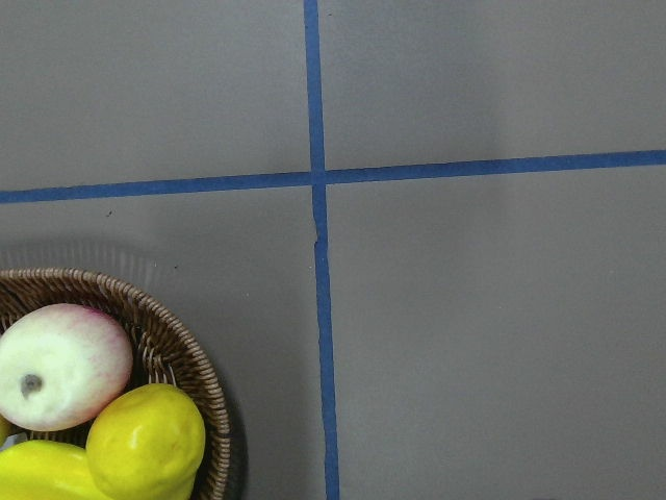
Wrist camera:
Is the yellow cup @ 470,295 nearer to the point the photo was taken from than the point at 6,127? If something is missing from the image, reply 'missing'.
missing
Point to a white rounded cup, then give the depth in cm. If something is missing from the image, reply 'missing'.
missing
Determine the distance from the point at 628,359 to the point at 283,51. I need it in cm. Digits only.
32.9
